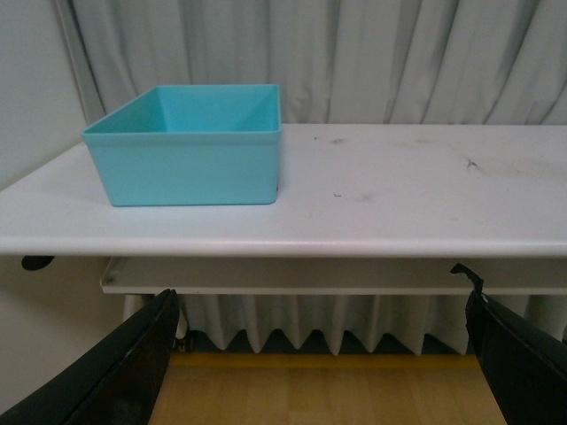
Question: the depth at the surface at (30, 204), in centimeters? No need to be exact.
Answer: about 50 cm

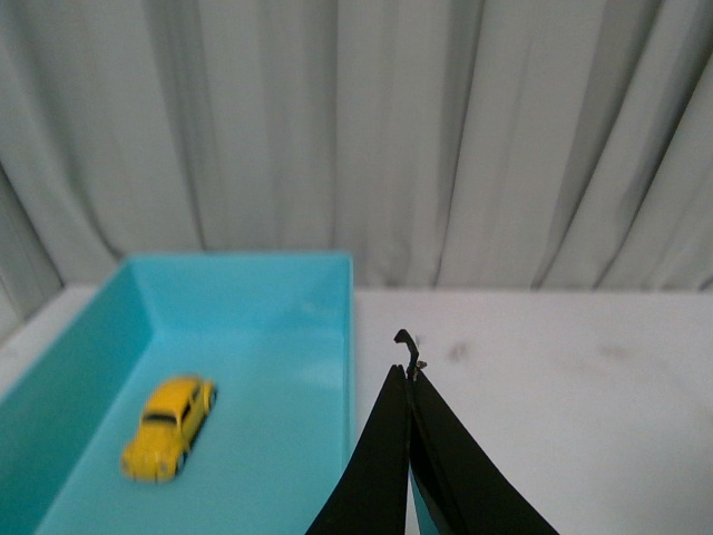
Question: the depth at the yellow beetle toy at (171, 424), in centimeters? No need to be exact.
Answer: about 36 cm

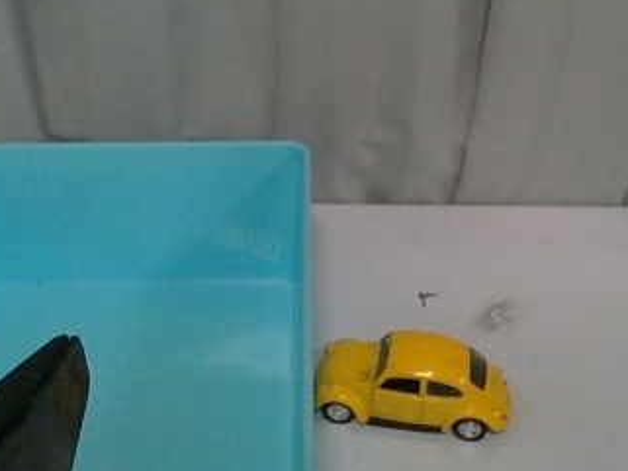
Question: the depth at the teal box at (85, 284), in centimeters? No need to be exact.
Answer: about 52 cm

